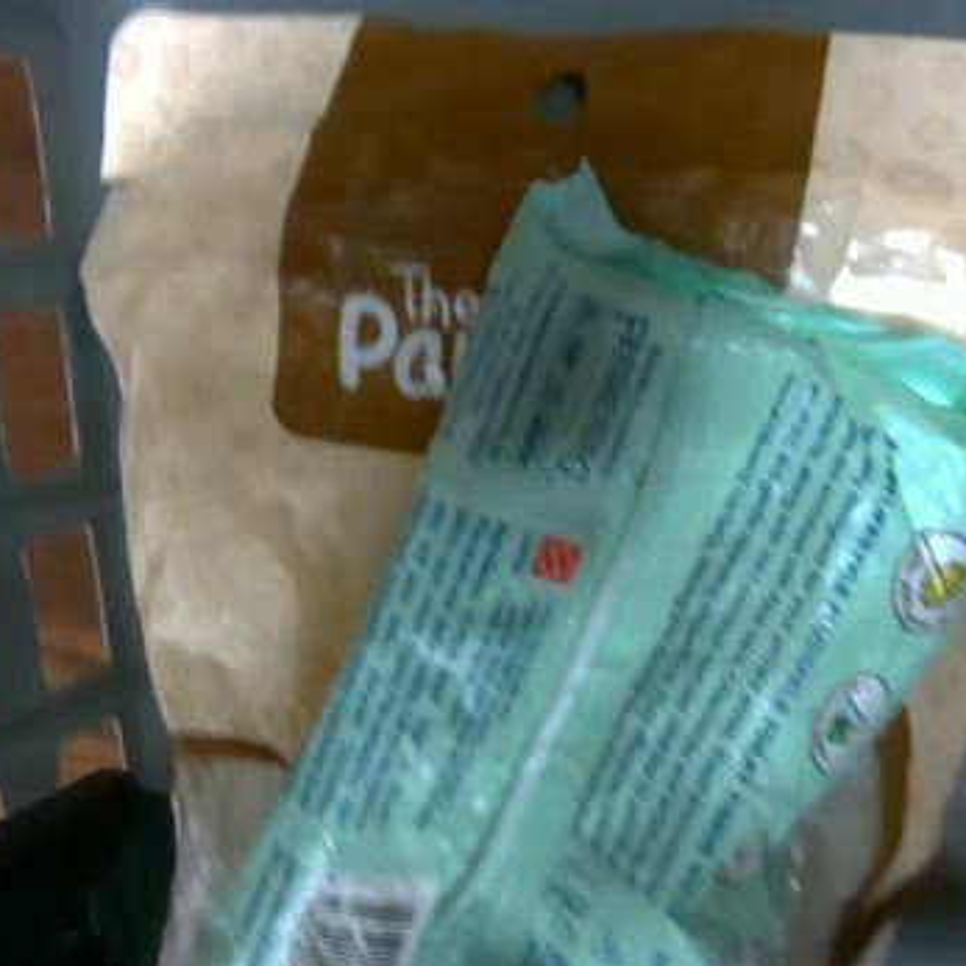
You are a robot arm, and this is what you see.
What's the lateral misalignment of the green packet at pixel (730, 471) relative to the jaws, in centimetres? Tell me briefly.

1.6 cm to the right, approximately.

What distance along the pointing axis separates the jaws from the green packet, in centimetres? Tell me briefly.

Looks like 2.2 cm.

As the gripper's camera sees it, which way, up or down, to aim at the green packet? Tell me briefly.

Go up.

